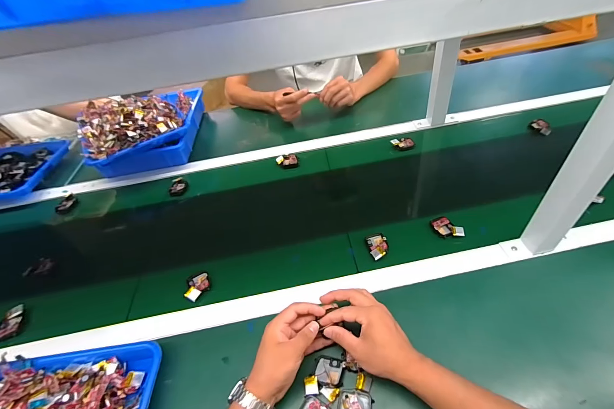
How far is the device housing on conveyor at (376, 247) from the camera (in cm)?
55.7
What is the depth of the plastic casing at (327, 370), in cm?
42.9
